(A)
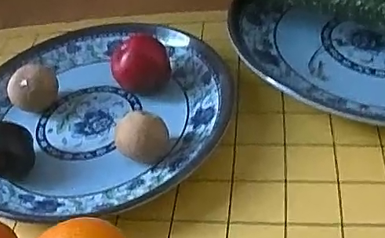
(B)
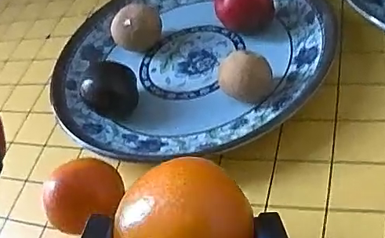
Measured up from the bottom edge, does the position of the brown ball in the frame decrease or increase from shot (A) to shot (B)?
increase

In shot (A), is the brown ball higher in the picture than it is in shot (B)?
no

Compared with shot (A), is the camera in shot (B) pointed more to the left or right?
left

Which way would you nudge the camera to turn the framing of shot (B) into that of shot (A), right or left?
right

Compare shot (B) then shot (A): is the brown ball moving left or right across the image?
left

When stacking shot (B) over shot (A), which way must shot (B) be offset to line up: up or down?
down

